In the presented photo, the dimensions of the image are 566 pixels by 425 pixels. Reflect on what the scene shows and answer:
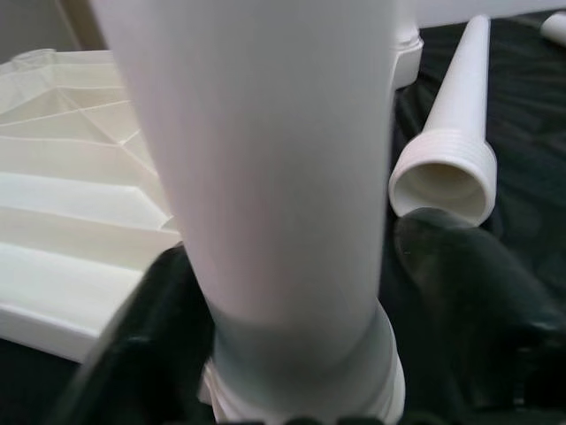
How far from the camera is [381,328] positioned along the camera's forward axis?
0.250 feet

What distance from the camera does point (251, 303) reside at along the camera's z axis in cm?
5.9

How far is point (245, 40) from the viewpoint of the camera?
43 mm

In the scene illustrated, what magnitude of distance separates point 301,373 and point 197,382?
0.74 inches

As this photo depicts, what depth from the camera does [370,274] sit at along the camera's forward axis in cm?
6.4

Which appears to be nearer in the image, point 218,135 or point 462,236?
point 218,135

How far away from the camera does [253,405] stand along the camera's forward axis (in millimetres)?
74

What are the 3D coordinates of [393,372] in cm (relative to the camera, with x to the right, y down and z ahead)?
(2.4, 3.6, 7.8)

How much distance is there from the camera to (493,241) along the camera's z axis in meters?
0.069

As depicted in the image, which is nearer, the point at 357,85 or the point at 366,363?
the point at 357,85

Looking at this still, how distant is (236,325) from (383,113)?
4.4 cm

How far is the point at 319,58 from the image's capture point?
4.6 cm

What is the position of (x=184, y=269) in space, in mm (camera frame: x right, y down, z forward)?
(-19, 11, 67)

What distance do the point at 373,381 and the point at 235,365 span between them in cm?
2.9

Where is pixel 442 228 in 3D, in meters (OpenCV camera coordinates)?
(0.034, 0.004, 0.077)

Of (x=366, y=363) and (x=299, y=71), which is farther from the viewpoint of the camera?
(x=366, y=363)

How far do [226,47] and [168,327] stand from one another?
0.044 meters

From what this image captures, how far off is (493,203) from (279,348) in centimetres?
13.1

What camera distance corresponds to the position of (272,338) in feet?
0.205

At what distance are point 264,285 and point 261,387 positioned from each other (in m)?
0.029

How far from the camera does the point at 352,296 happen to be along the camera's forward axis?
0.060 meters
